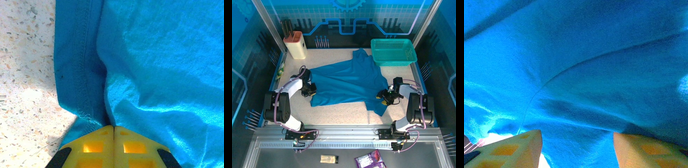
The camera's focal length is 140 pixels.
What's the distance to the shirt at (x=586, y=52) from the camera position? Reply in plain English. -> Roughly 7 centimetres.
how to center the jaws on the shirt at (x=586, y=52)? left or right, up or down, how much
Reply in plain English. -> The move is 0 centimetres right and 6 centimetres up.
